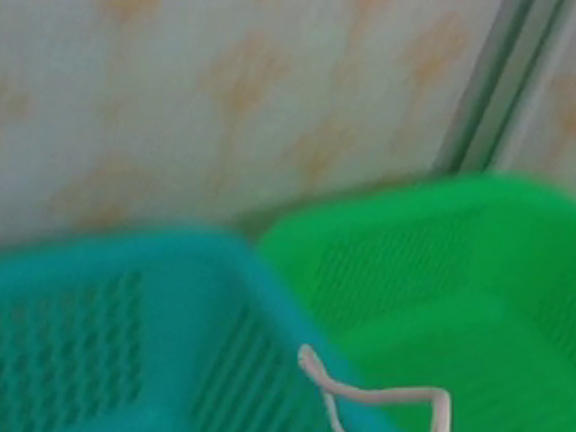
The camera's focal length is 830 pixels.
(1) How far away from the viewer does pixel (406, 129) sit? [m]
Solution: It's 0.57 metres away.
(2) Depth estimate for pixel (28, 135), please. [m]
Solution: About 0.39 metres.
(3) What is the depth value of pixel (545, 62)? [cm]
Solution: 54 centimetres from the camera.
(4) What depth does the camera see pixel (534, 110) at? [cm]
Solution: Estimated at 57 centimetres.
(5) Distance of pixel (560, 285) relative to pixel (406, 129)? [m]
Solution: approx 0.15 metres
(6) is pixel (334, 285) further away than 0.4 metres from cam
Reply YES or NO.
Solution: YES.
